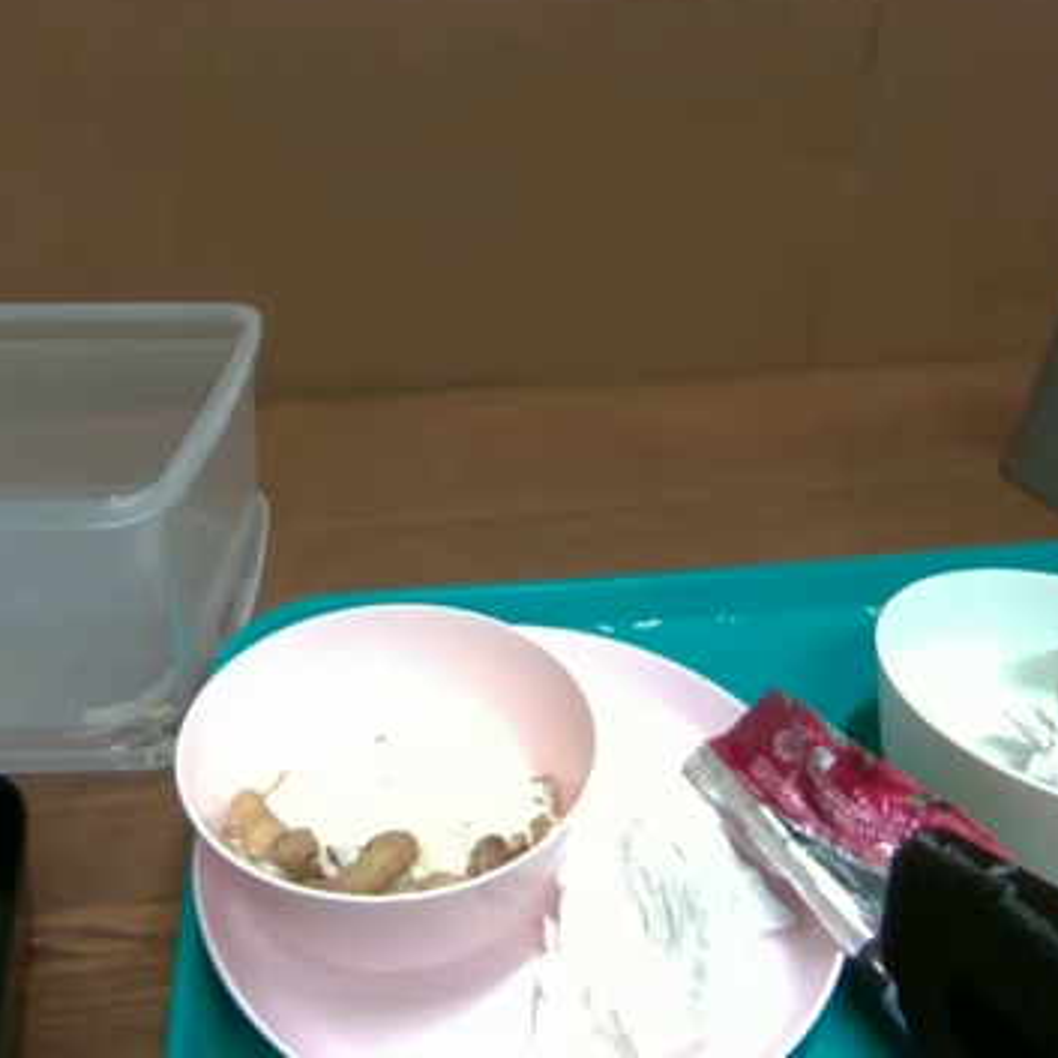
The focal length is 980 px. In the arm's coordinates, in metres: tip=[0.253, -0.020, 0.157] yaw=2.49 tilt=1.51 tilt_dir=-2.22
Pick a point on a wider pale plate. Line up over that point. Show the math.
Wider pale plate: pixel (325, 1011)
Where the gripper would land: below the picture
Offset right in the picture ≈ -0.026 m
Offset up in the picture ≈ 0.090 m
Picture right, in the arm's axes = (cos(yaw), sin(yaw)) = (cos(2.49), sin(2.49)) = (-0.795, 0.606)
Picture up, in the arm's axes = (-sin(yaw), cos(yaw)) = (-0.606, -0.795)
Move = offset right * picture right + offset up * picture up = -0.026 * (-0.795, 0.606) + 0.090 * (-0.606, -0.795) = (-0.034, -0.087) m
Target = tip + move = (0.253, -0.020) + (-0.034, -0.087) = (0.219, -0.107) m
Distance to move = sqrt((-0.034)^2 + (-0.087)^2) = 0.093 m
Already lined up (within 0.02 m)? 0.093 >= 0.02, so no
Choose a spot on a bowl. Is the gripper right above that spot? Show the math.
Bowl: pixel (427, 672)
Where the gripper would land: below the picture
Offset right in the picture ≈ 0.000 m
Offset up in the picture ≈ 0.199 m
Picture right, in the arm's axes = (cos(yaw), sin(yaw)) = (cos(2.49), sin(2.49)) = (-0.795, 0.606)
Picture up, in the arm's axes = (-sin(yaw), cos(yaw)) = (-0.606, -0.795)
Move = offset right * picture right + offset up * picture up = 0.000 * (-0.795, 0.606) + 0.199 * (-0.606, -0.795) = (-0.121, -0.158) m
Target = tip + move = (0.253, -0.020) + (-0.121, -0.158) = (0.132, -0.178) m
Distance to move = sqrt((-0.121)^2 + (-0.158)^2) = 0.199 m
Lined up (within 0.02 m)? 0.199 >= 0.02, so no
